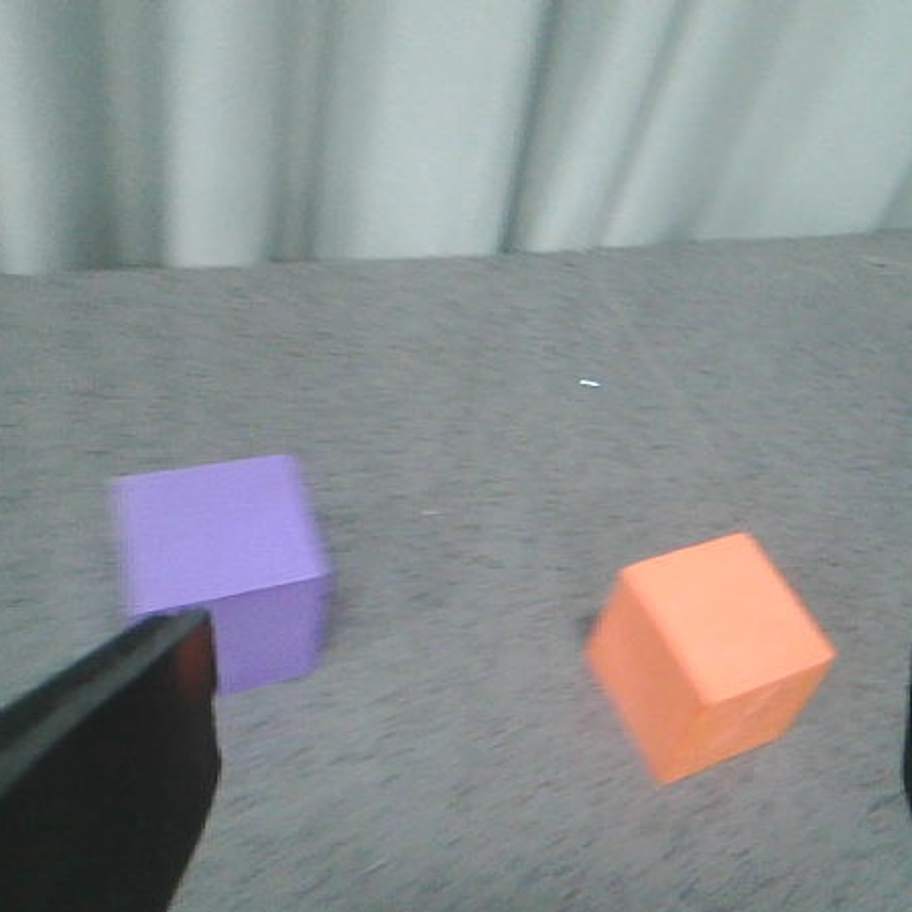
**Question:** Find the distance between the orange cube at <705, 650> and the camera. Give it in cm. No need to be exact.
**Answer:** 35 centimetres

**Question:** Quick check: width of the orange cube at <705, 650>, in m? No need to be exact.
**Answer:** 0.08 metres

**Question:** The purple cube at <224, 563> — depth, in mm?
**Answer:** 337 millimetres

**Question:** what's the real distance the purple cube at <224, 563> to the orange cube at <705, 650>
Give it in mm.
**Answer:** 169 millimetres

